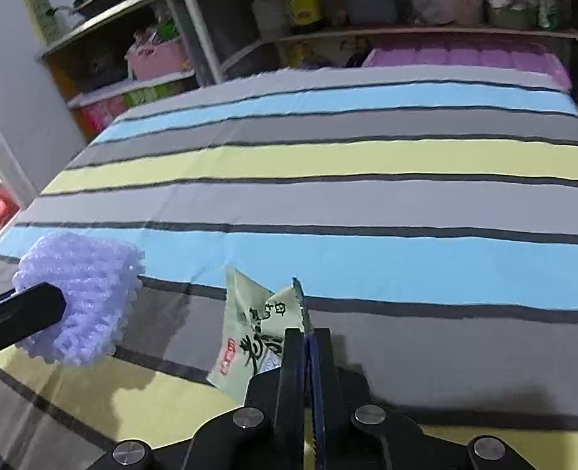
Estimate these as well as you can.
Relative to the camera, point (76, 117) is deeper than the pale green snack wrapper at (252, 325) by 116.9 cm.
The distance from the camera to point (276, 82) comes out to 41.5 cm.
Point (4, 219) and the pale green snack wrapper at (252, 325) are 229.7 cm apart.
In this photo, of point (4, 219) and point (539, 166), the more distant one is point (4, 219).
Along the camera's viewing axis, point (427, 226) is 20.6 cm out.
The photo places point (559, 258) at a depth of 16.2 cm.
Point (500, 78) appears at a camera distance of 31.8 cm.
